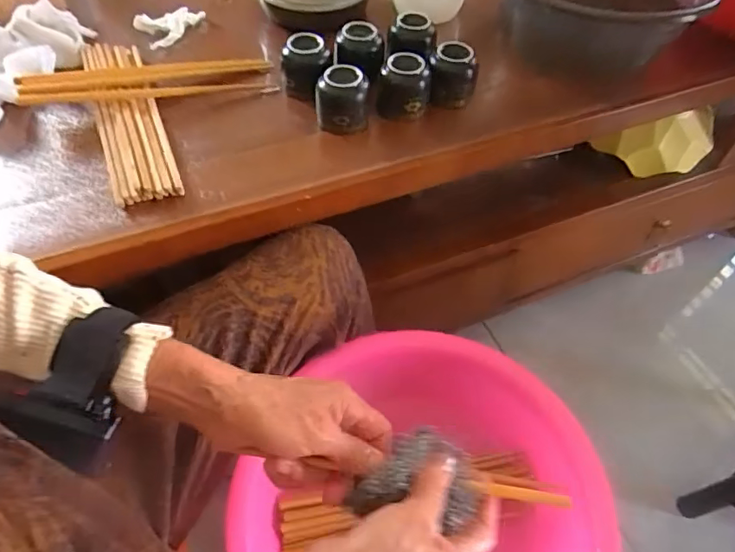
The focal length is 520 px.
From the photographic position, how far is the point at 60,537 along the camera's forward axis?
291 millimetres

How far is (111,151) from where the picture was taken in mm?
477

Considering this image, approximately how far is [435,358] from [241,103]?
0.33m

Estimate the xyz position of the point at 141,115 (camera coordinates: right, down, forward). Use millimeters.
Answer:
(-218, -155, 504)

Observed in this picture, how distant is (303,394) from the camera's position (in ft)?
1.05

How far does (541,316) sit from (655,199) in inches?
10.92

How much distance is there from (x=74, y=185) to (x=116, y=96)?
0.10m

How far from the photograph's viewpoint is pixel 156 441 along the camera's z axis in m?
0.41

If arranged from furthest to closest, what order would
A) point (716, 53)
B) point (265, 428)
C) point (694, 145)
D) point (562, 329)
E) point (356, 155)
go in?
point (562, 329) > point (694, 145) > point (716, 53) > point (356, 155) > point (265, 428)

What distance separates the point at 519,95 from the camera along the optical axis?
0.59 meters

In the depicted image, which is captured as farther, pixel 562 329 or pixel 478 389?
pixel 562 329

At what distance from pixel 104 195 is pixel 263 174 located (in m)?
0.14

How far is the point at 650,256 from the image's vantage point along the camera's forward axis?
98.3cm

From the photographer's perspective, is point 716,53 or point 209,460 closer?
point 209,460

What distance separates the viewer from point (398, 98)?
516 millimetres

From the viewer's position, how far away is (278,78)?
578mm

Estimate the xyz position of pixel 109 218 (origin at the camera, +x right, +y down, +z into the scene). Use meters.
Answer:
(-0.216, -0.048, 0.439)

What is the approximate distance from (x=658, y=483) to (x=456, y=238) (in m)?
0.50

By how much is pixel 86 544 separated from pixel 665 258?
1.06 meters

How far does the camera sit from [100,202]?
0.45 meters

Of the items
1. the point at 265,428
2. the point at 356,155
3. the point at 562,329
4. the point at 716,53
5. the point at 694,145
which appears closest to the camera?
the point at 265,428

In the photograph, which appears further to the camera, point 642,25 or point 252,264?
point 642,25

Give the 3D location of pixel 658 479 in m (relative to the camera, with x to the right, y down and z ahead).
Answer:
(0.446, 0.311, 0.802)
